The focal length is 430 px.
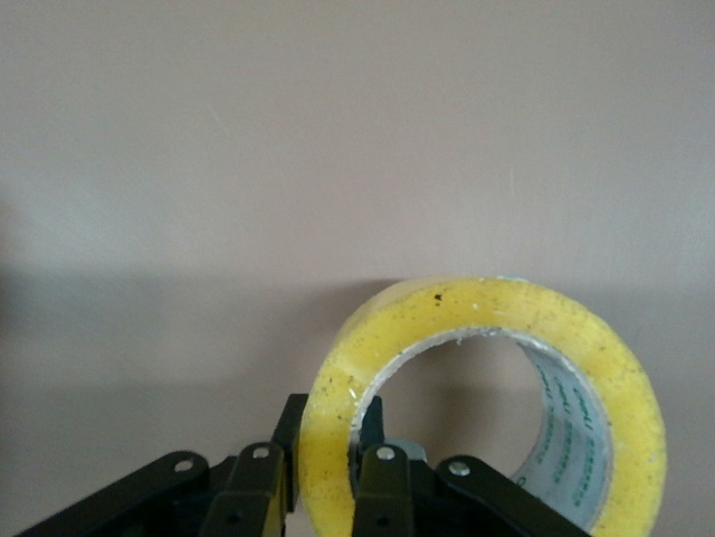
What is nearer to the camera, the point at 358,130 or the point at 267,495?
the point at 267,495

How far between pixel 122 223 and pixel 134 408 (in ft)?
0.30

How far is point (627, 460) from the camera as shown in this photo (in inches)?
5.09

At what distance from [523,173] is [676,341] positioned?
0.399 ft

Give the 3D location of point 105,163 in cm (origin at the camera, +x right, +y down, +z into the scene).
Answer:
(-12.4, -5.3, 20.9)

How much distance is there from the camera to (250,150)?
0.21m

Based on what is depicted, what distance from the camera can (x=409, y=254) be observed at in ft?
0.72

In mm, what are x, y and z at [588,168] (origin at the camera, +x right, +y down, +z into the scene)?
(119, -55, 226)

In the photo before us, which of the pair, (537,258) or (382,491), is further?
(537,258)

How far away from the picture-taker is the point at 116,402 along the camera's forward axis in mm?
209

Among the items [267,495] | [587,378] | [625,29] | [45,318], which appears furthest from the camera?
[625,29]

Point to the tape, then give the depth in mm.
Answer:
[480,415], 217 mm

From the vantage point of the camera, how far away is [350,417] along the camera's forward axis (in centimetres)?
13.0

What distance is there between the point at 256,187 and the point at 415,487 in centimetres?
15.6

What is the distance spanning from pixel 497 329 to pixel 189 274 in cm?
15.1

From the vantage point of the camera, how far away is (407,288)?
14.7 cm

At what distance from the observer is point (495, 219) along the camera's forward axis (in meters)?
0.22

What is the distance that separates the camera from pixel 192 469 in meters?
0.11
